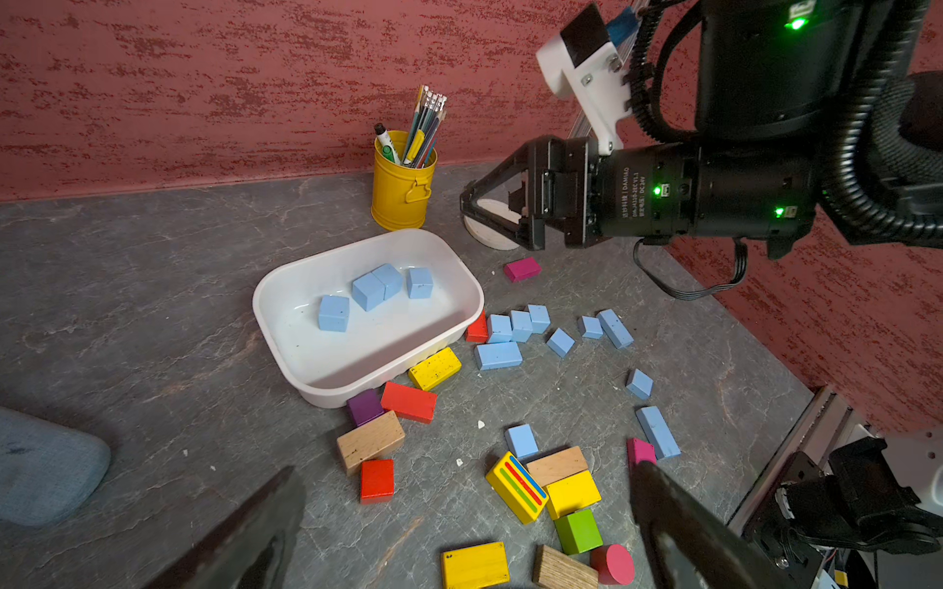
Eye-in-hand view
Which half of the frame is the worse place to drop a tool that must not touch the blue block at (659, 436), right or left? right
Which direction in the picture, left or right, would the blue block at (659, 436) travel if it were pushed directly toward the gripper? left
